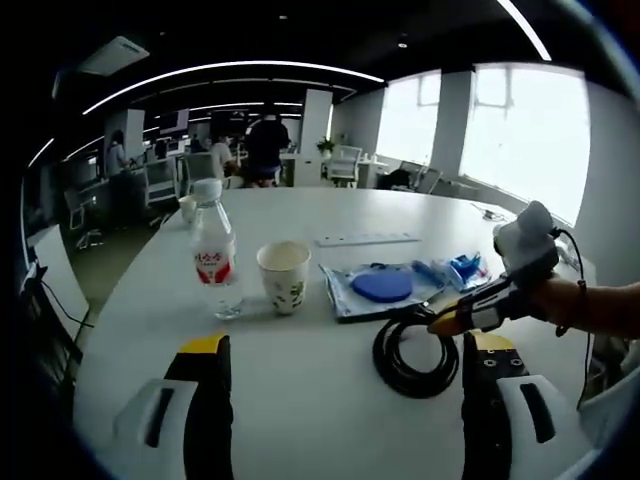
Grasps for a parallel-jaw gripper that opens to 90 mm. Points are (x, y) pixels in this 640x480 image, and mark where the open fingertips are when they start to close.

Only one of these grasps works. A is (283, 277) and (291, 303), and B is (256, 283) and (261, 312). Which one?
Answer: A

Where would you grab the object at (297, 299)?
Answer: [[255, 290], [315, 282]]

